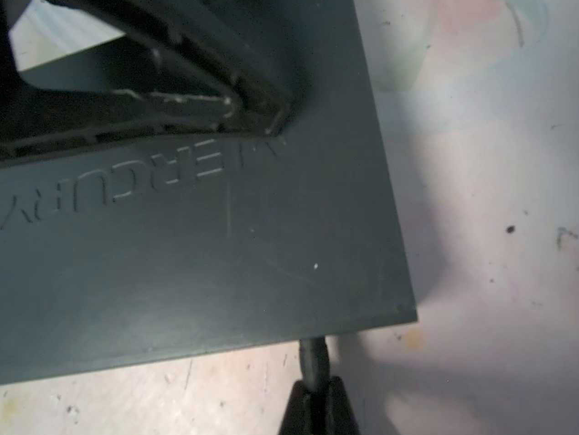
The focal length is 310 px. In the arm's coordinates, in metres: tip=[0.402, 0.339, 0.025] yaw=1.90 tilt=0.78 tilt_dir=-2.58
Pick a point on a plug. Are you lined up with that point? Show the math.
Plug: at (313, 357)
Where the gripper would land if it went straight down: (315, 388)
Offset right in the picture ≈ 0.003 m
Offset up in the picture ≈ 0.011 m
Picture right, in the arm's axes = (cos(yaw), sin(yaw)) = (cos(1.90), sin(1.90)) = (-0.323, 0.946)
Picture up, in the arm's axes = (-sin(yaw), cos(yaw)) = (-0.946, -0.323)
Move = offset right × picture right + offset up × picture up = 0.003 × (-0.323, 0.946) + 0.011 × (-0.946, -0.323) = (-0.011, -0.001) m
New position = tip + move = (0.402, 0.339) + (-0.011, -0.001) = (0.391, 0.338) m
Length of the move = √((-0.011)² + (-0.001)²) = 0.011 m
Lined up (within 0.02 m)? 0.011 < 0.02, so yes
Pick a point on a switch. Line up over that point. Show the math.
Switch: at (172, 252)
Where the gripper would land if it went straight down: (315, 388)
Offset right in the picture ≈ -0.038 m
Offset up in the picture ≈ 0.038 m
Picture right, in the arm's axes = (cos(yaw), sin(yaw)) = (cos(1.90), sin(1.90)) = (-0.323, 0.946)
Picture up, in the arm's axes = (-sin(yaw), cos(yaw)) = (-0.946, -0.323)
Move = offset right × picture right + offset up × picture up = -0.038 × (-0.323, 0.946) + 0.038 × (-0.946, -0.323) = (-0.024, -0.048) m
New position = tip + move = (0.402, 0.339) + (-0.024, -0.048) = (0.378, 0.291) m
Length of the move = √((-0.024)² + (-0.048)²) = 0.054 m
Already lined up (within 0.02 m)? 0.054 ≥ 0.02, so no
